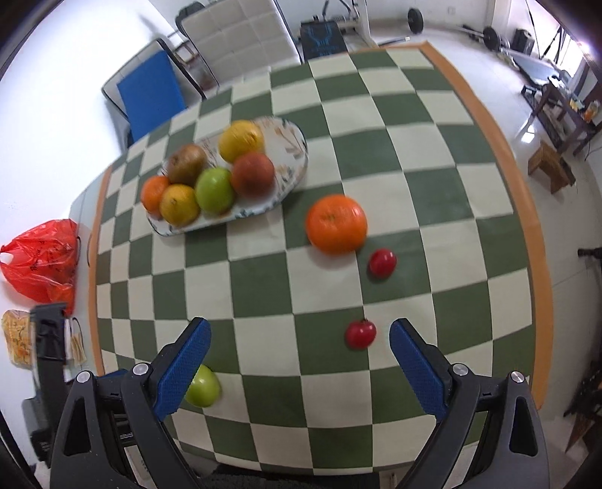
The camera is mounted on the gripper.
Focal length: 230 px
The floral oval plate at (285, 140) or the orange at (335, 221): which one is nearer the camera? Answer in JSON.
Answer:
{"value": "orange"}
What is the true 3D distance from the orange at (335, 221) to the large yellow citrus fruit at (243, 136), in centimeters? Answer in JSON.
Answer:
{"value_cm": 15.9}
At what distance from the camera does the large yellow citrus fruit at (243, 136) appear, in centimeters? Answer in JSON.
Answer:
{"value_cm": 25.6}
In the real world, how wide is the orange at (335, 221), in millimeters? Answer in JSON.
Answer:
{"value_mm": 62}
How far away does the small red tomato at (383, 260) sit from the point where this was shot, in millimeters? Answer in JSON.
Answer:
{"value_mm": 226}
